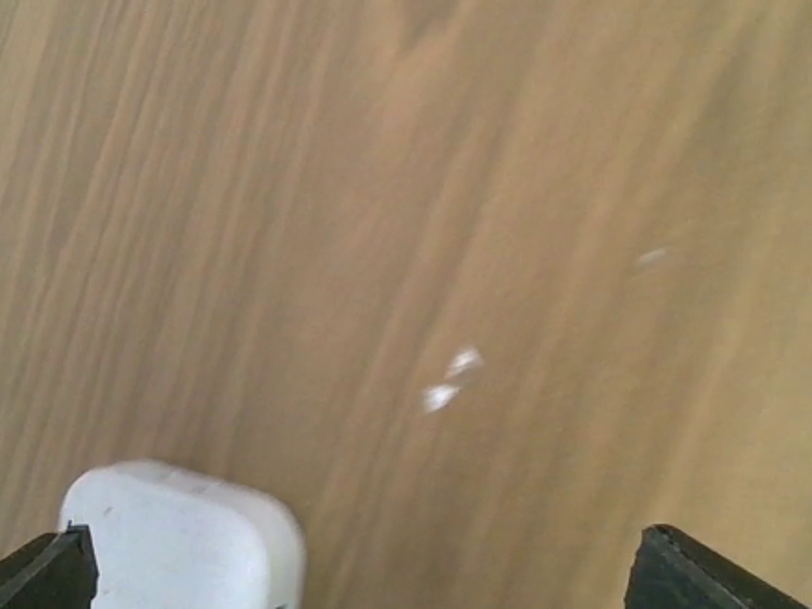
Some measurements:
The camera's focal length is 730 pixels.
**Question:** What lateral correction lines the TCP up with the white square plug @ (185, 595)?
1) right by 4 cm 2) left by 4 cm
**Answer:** 2)

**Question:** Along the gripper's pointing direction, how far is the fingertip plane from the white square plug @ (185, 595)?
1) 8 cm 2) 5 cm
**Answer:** 2)

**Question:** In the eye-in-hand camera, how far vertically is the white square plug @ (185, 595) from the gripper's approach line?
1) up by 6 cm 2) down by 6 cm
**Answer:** 2)

